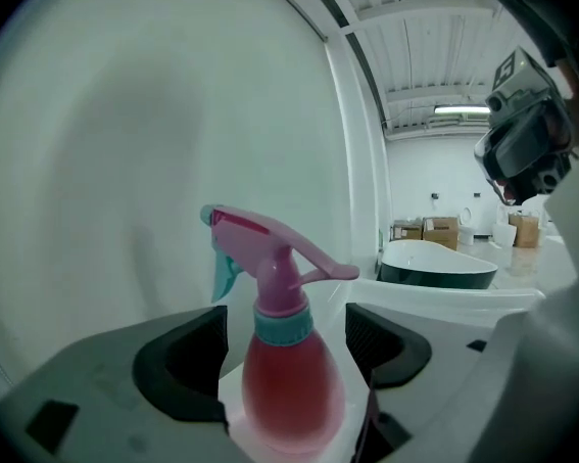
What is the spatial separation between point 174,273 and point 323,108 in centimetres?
97.1

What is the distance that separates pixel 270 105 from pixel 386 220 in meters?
1.851

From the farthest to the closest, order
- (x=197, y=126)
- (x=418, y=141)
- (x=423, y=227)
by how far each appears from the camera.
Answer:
(x=418, y=141)
(x=423, y=227)
(x=197, y=126)

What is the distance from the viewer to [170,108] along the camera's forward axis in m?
0.201

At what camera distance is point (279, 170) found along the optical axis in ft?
1.505

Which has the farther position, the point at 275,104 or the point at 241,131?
the point at 275,104

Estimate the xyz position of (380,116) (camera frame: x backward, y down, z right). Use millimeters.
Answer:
(-2263, -2171, 1719)

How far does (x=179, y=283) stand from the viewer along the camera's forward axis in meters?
0.244

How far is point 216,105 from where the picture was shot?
278mm

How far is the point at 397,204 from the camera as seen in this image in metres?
3.118

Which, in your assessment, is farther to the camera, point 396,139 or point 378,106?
point 396,139

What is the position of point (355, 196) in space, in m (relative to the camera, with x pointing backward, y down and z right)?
(-1.016, -0.242, 0.463)

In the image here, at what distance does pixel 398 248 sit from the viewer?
56.21 inches

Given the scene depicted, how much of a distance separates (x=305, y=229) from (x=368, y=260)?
0.718m

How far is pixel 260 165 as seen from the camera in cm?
39.9

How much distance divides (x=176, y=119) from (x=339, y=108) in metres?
1.132

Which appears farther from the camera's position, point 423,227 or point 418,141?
point 418,141

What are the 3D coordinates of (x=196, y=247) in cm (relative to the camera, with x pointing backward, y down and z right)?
(-27.4, 3.2, -18.2)

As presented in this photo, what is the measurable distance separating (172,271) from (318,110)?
2.896 feet

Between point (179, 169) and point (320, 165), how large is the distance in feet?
1.917

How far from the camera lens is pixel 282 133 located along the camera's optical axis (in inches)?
18.15

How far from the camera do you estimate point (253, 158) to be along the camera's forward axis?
1.241ft

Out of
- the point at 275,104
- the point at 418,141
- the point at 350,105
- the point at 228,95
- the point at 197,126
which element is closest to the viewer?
the point at 197,126
